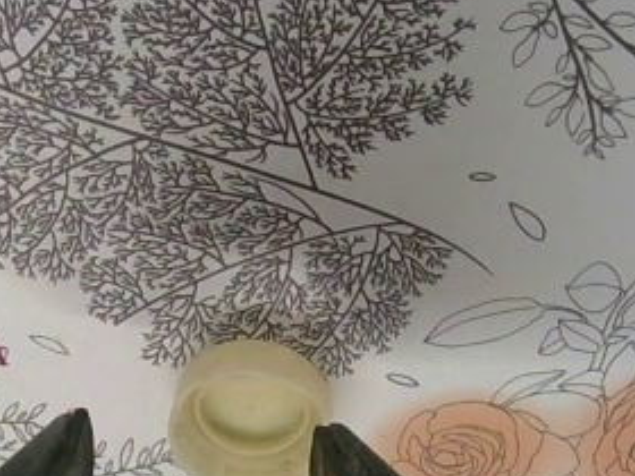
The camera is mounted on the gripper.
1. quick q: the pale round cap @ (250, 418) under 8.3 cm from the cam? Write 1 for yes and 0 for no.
0
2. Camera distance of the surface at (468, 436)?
17.3 cm.
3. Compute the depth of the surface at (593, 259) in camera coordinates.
15.4 cm.
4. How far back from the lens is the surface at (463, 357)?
16.4 cm.
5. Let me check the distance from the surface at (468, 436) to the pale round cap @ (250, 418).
4.2 cm.
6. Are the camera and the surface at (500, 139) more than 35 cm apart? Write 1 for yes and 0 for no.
0
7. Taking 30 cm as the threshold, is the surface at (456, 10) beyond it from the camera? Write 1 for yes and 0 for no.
0
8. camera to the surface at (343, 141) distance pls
14.5 cm.
